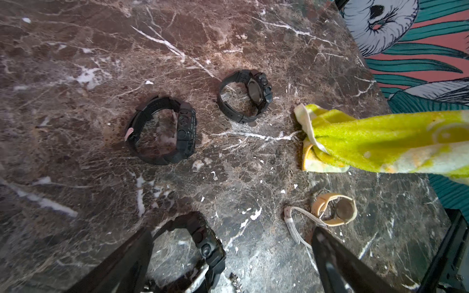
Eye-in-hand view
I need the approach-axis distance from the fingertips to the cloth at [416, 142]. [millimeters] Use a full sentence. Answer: For the fingertips to be even with the cloth, the arm must advance 132 mm.
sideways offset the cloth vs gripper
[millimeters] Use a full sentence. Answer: The side-to-side move that centers the gripper on the cloth is 248 mm right.
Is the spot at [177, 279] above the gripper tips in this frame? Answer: No.
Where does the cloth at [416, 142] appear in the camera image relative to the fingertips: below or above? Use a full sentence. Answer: In the camera image, the cloth at [416, 142] is above the fingertips.
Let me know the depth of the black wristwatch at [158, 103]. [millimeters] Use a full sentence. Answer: Measured from the camera, the black wristwatch at [158, 103] is 194 mm away.
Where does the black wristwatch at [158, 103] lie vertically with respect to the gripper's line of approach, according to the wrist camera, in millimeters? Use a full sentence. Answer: In the tool frame, the up-or-down offset from the tool line to the black wristwatch at [158, 103] is 39 mm up.
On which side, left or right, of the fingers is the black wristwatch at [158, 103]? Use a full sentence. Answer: With the gripper as reference, the black wristwatch at [158, 103] sits to the left.
